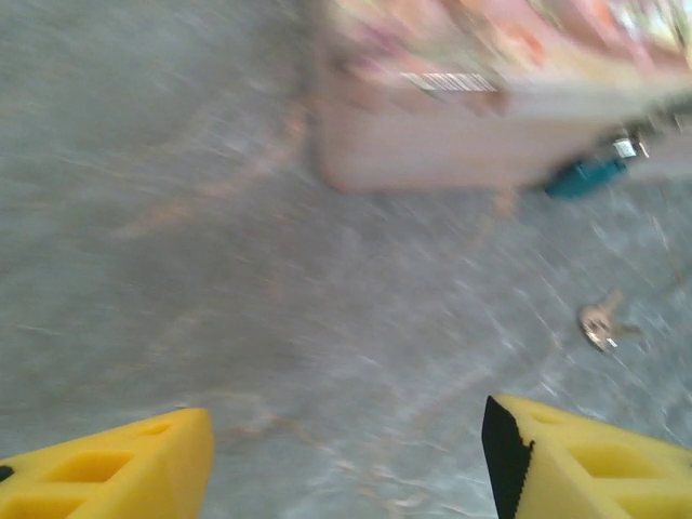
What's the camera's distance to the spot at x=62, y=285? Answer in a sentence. The distance from the camera to the spot at x=62, y=285 is 18.2cm.
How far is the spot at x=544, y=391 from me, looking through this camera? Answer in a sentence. The range from the camera to the spot at x=544, y=391 is 19.5cm.
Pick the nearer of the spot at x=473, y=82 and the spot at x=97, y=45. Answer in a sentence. In the depth comparison of the spot at x=473, y=82 and the spot at x=97, y=45, the closer one is the spot at x=473, y=82.
